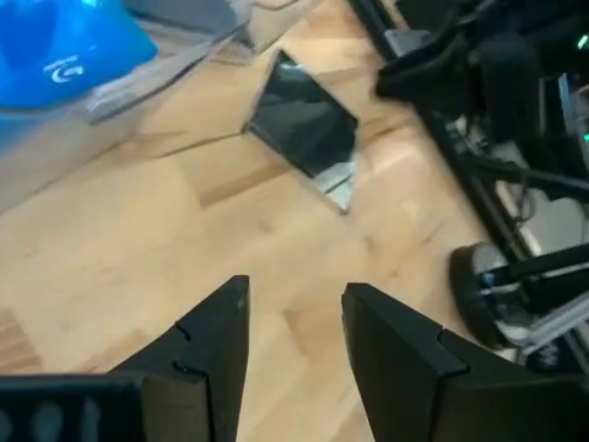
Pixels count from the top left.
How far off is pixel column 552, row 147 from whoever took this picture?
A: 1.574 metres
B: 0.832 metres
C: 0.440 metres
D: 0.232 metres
B
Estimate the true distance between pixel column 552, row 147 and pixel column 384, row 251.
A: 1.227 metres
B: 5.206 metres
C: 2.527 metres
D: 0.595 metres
D
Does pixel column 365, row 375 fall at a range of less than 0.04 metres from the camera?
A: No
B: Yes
A
